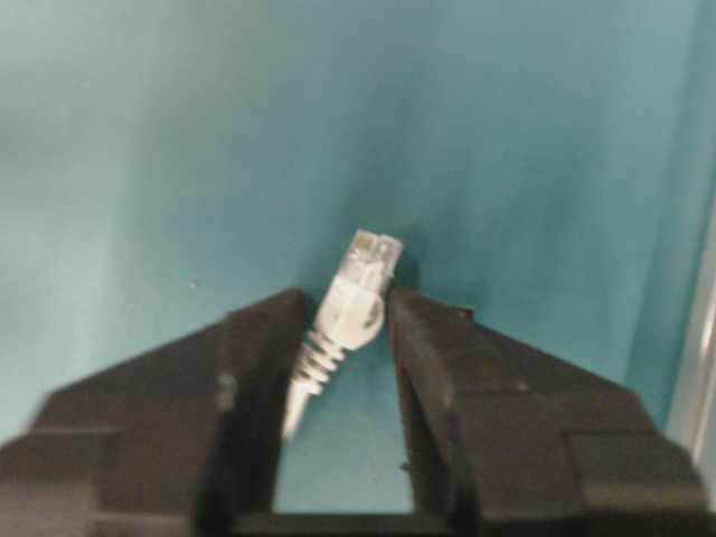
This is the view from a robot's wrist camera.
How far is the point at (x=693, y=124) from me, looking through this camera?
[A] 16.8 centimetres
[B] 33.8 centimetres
A
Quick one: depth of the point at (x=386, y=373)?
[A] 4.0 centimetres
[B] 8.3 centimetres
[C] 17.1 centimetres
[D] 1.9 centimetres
C
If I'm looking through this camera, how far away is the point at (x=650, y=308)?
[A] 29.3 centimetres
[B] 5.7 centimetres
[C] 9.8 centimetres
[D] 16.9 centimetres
D
